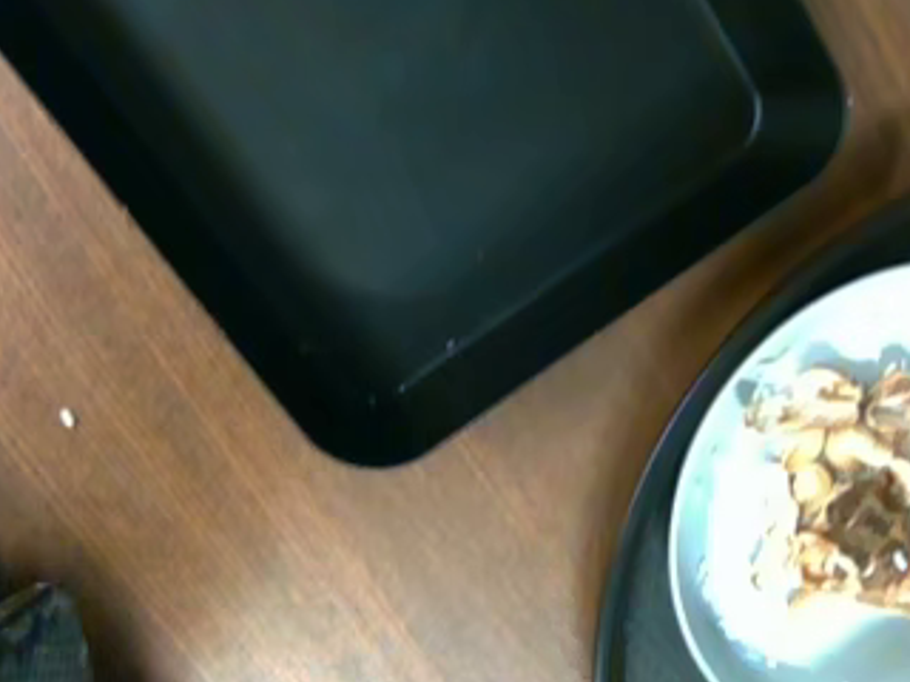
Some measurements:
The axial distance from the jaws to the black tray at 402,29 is 22.2 cm.
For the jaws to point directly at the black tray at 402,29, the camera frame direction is up.
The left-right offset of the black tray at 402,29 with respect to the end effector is 4.3 cm to the left.
